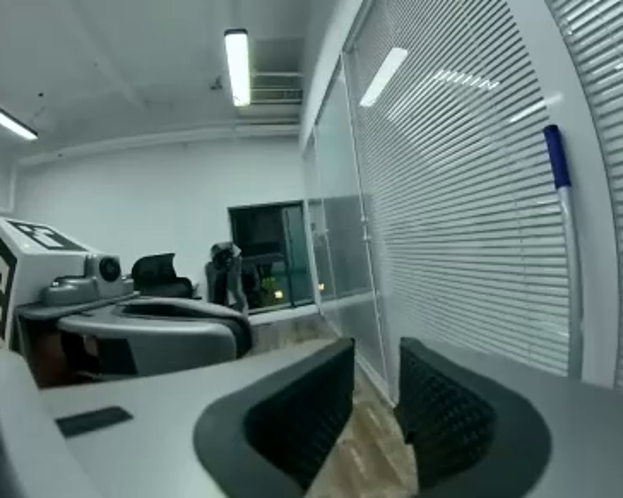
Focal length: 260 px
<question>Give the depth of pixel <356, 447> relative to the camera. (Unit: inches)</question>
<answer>It's about 52.9 in away.</answer>
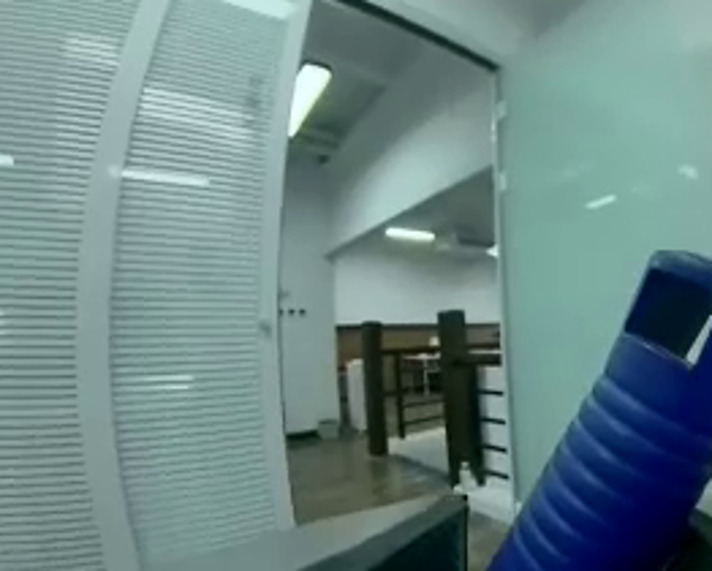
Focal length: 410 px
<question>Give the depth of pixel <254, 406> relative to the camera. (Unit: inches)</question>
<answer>It's about 49.7 in away.</answer>
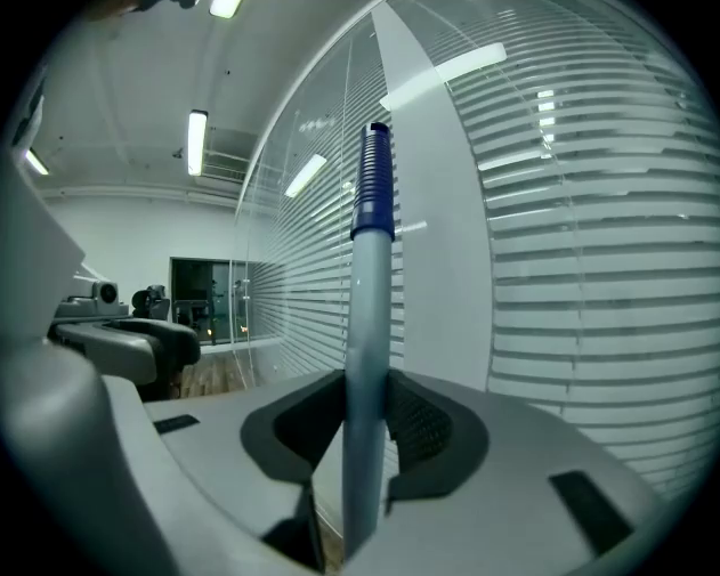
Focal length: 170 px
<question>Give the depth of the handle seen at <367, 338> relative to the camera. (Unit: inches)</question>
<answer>It's about 3.8 in away.</answer>
